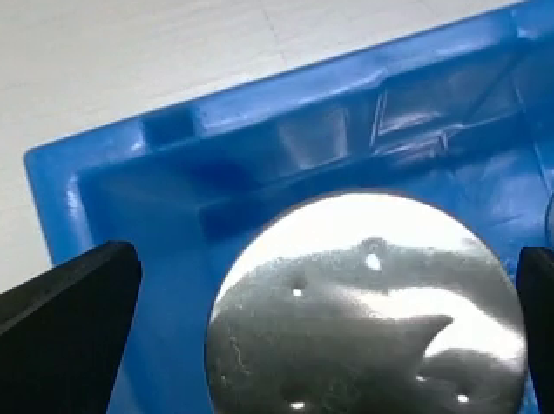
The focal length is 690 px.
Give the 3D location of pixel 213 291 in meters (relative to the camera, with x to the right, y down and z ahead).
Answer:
(-0.023, 0.031, 0.260)

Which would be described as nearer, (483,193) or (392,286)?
(392,286)

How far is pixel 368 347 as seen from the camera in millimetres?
118

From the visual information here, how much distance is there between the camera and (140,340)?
0.178 meters

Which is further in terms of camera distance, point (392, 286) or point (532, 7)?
point (532, 7)

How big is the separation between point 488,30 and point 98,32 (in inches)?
7.12

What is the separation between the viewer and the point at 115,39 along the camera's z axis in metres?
0.288

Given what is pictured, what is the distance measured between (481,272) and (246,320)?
4.2 cm

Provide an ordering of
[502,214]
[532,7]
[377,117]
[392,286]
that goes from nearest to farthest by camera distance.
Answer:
[392,286], [532,7], [377,117], [502,214]

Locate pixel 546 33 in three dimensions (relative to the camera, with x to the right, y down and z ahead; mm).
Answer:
(66, -43, 161)

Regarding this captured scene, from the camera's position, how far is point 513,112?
26.2 centimetres

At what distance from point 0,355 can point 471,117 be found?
0.649 ft

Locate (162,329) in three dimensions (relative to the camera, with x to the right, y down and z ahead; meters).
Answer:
(-0.031, 0.034, 0.196)

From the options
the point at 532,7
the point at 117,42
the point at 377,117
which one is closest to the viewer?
the point at 532,7

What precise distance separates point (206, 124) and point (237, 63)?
120mm

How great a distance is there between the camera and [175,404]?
0.189 metres

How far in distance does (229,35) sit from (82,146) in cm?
12.8

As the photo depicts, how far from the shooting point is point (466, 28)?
0.162m

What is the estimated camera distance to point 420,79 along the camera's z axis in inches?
6.64

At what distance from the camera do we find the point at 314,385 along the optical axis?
0.392ft

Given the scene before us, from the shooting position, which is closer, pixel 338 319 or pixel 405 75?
pixel 338 319

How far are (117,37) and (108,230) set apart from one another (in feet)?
0.442

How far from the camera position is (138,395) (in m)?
0.169
